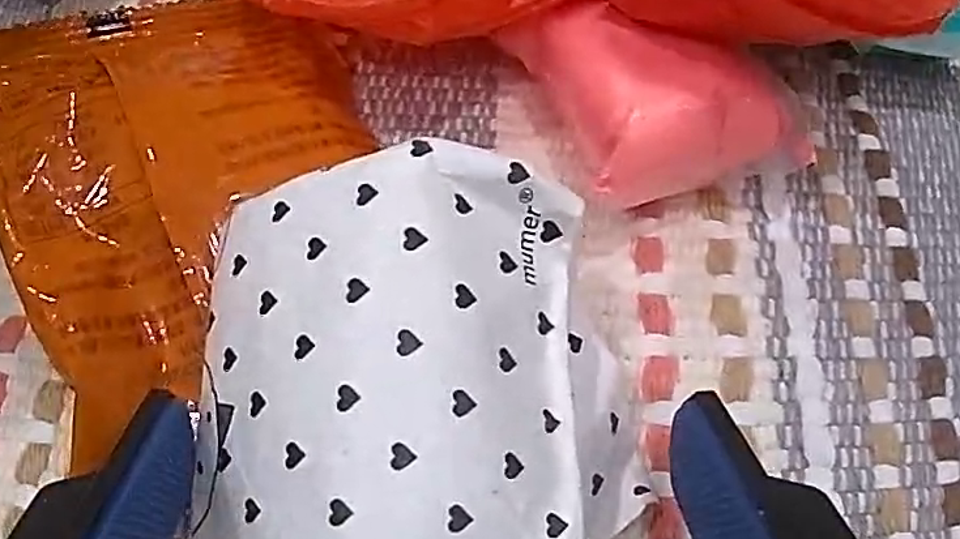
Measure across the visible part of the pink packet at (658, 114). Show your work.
True span ≈ 3.3 cm
Endpoints: (634, 23), (681, 196)
Apparent span = √((681 − 634)² + (196 − 23)²) = 179 px
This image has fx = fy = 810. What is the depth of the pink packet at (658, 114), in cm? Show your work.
Depth = focal length × true span / apparent span = 810 × 3.3 / 179 = 14.9 cm
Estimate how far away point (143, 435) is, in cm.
9.5
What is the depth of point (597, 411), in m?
0.112
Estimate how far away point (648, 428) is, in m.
0.127
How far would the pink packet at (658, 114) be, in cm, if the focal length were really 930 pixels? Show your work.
Depth = focal length × true span / apparent span = 930 × 3.3 / 179 = 17.1 cm
